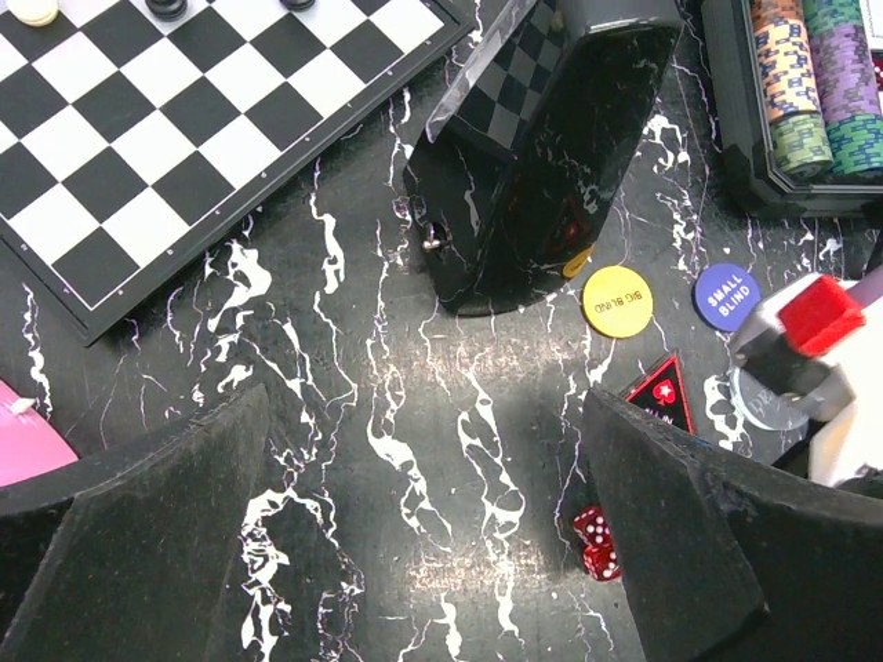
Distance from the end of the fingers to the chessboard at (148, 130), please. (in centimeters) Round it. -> 28
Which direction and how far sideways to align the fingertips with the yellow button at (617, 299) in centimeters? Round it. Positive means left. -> -12
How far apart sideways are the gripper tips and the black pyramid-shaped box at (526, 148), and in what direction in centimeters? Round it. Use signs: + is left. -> -4
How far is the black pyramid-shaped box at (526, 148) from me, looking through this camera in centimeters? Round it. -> 20
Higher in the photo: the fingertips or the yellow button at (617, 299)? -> the yellow button at (617, 299)
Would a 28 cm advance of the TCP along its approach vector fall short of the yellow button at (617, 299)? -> no
